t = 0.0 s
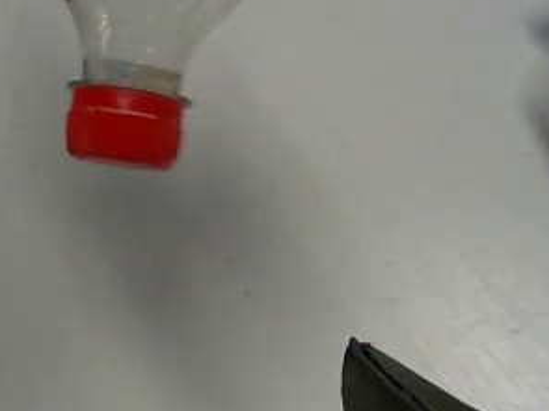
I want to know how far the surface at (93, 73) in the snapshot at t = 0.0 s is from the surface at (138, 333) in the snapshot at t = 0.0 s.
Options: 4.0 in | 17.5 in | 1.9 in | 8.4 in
8.4 in
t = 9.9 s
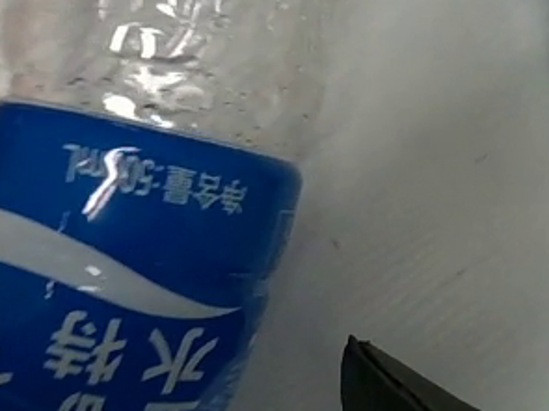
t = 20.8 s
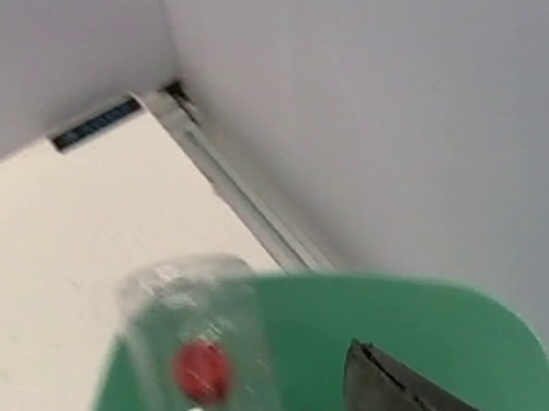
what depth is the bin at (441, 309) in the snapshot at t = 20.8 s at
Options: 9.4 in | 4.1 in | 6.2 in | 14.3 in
14.3 in
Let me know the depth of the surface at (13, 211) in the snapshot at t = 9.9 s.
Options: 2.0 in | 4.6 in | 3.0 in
4.6 in
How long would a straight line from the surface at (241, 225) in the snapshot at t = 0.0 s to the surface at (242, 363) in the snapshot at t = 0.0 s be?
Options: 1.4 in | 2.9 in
2.9 in
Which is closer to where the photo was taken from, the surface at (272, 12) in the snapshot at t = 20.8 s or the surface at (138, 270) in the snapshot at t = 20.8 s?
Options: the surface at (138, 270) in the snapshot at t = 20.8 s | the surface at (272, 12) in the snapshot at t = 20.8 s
the surface at (272, 12) in the snapshot at t = 20.8 s
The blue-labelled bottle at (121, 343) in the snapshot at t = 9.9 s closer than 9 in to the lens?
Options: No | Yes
Yes
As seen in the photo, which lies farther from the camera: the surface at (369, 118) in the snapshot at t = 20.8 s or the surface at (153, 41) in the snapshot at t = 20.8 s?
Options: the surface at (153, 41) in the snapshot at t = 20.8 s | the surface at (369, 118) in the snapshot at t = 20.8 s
the surface at (153, 41) in the snapshot at t = 20.8 s
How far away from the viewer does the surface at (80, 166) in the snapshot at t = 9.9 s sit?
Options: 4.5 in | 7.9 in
4.5 in
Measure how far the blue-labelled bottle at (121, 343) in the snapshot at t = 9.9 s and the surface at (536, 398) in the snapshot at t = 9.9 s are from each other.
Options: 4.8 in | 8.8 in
4.8 in
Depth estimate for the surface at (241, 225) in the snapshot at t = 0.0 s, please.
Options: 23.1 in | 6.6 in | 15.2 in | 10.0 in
15.2 in
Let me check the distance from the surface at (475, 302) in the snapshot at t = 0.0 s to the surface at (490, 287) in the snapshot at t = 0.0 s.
0.4 in
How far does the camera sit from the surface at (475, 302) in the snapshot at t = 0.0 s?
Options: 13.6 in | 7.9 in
13.6 in
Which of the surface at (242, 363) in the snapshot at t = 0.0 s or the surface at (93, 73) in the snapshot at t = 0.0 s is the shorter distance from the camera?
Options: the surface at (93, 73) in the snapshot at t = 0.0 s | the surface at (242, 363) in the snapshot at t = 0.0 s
the surface at (93, 73) in the snapshot at t = 0.0 s
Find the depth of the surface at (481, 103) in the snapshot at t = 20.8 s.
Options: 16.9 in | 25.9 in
16.9 in
